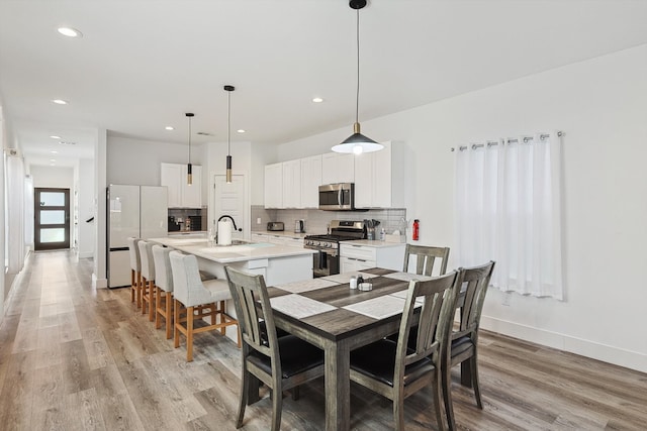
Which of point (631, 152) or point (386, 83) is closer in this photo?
point (631, 152)

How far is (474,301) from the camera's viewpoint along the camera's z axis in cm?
228

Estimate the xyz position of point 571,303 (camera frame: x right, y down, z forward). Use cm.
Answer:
(235, 83, 331)

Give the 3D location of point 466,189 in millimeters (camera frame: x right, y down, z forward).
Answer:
(1641, -302, 4004)

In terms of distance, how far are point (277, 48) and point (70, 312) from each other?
13.8 feet

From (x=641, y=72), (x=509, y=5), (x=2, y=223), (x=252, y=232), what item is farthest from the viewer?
(x=252, y=232)

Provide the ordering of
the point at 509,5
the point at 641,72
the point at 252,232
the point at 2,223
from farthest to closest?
the point at 252,232 > the point at 2,223 > the point at 641,72 > the point at 509,5

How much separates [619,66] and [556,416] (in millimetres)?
2901

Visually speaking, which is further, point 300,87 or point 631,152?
point 300,87

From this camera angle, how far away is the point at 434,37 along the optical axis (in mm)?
2754

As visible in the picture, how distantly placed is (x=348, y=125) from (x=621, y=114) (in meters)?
3.41

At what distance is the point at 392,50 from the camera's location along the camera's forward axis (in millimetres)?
2980

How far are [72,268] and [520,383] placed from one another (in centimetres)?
858

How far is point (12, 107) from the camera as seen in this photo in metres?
4.55

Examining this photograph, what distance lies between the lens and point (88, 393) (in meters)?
2.57

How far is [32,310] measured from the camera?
180 inches

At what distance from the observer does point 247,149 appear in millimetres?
6883

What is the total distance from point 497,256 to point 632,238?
112 centimetres

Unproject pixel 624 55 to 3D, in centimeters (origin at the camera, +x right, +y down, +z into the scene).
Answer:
(258, -138, 299)

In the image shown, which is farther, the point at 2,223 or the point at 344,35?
the point at 2,223

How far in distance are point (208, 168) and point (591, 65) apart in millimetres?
6036

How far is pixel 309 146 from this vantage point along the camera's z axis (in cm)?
642

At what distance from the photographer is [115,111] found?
4.75 metres
